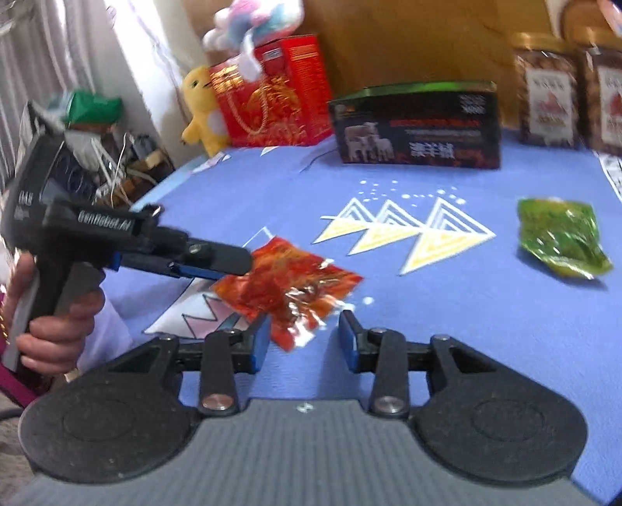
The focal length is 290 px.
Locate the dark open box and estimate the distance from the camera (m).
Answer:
[420, 125], 0.265 m

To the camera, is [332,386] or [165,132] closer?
[332,386]

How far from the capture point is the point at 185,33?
56.8 cm

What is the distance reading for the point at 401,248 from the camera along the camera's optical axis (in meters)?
0.197

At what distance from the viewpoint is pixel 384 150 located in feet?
1.019

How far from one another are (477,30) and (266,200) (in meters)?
0.410

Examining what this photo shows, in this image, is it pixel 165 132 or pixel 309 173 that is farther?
pixel 165 132

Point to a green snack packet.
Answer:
[562,238]

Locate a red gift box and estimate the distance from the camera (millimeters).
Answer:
(272,93), 437 millimeters

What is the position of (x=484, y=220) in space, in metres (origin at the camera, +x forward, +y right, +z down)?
(0.187, 0.137, -0.022)

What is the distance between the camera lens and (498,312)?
12.8 cm

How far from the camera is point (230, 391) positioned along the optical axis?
6.0 centimetres

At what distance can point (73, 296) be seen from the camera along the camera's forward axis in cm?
15.3

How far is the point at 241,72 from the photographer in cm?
40.6

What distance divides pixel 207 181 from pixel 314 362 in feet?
1.312

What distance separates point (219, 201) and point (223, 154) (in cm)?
23.2

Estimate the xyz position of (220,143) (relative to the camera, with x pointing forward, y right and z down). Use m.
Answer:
(0.592, -0.184, -0.233)

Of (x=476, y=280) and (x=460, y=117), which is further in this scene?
(x=460, y=117)

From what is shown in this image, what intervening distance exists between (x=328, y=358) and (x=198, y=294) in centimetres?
13.1

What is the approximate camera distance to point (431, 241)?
191 millimetres
